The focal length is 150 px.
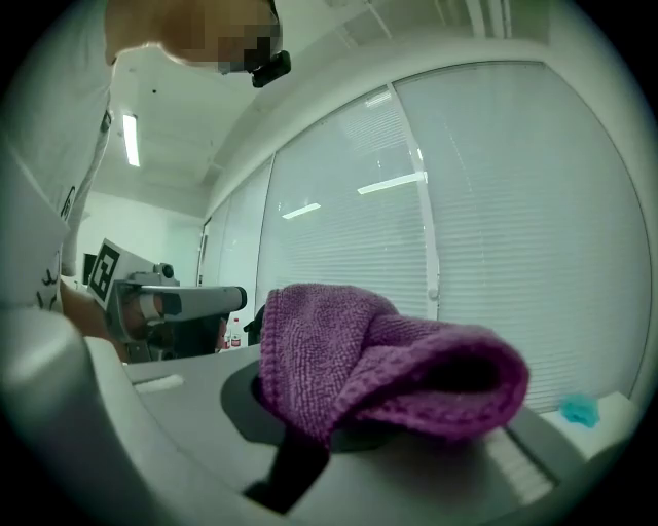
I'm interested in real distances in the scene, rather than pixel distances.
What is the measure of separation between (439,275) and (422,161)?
18.05 inches

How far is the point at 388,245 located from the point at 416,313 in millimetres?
280

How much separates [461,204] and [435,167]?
18.4 centimetres

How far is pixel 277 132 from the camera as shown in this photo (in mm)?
1405

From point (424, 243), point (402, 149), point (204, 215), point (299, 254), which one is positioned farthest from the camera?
point (204, 215)

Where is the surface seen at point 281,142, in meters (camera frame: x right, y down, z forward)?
(-0.438, -1.128, 1.276)

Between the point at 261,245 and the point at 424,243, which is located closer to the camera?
the point at 424,243

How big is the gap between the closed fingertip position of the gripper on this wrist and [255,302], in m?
1.186

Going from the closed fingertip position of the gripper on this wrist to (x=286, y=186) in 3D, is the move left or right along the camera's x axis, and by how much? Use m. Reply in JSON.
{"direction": "left", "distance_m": 0.292}

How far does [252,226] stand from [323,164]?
2.831ft

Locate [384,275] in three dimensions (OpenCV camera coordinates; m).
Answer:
(0.226, 0.070, 0.583)

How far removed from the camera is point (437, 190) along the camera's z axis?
47.9 cm

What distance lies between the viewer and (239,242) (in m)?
1.502

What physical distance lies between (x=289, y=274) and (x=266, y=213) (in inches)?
24.21

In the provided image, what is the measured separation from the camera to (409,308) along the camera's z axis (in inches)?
19.97

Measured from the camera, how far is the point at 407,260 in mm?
535

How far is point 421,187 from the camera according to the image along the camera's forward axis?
0.519 m

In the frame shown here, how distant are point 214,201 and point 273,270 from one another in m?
2.974

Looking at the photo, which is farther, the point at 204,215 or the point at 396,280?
the point at 204,215

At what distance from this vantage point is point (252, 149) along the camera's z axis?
5.926 feet

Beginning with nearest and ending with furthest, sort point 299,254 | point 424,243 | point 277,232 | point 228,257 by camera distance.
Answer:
point 424,243 < point 299,254 < point 277,232 < point 228,257

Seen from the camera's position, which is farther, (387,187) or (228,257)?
(228,257)

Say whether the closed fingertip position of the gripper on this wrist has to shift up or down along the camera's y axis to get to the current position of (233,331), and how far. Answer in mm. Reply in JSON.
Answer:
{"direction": "down", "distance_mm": 448}

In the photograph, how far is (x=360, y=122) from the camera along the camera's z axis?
0.740m

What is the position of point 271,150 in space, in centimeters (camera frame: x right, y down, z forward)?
(-56.1, -111.3, 137.1)

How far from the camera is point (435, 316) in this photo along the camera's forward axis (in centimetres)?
42.9

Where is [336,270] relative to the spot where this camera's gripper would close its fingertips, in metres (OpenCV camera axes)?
(0.056, 0.007, 0.611)
